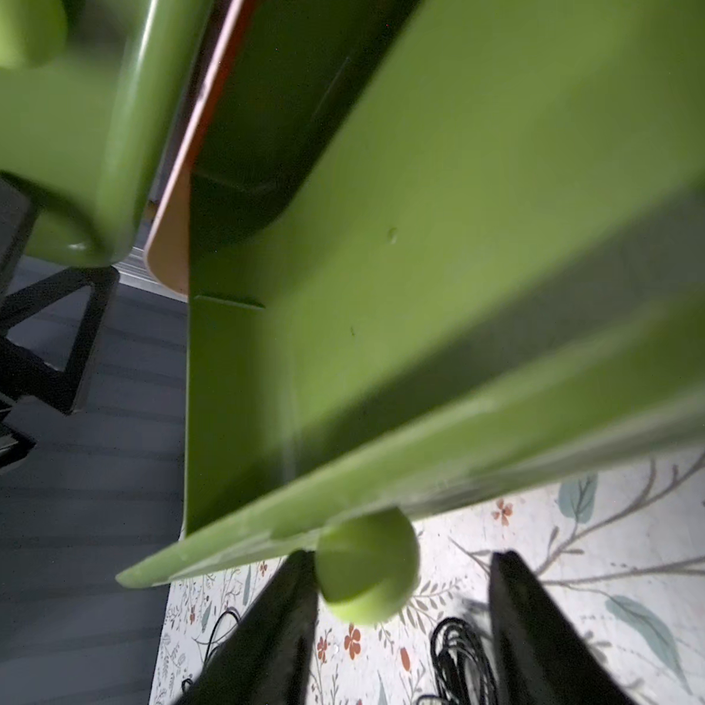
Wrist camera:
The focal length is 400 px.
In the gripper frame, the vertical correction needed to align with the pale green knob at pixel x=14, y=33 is 0.105 m up.
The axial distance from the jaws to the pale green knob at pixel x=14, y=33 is 0.037 m.
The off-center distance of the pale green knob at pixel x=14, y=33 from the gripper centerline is 0.082 m to the left.
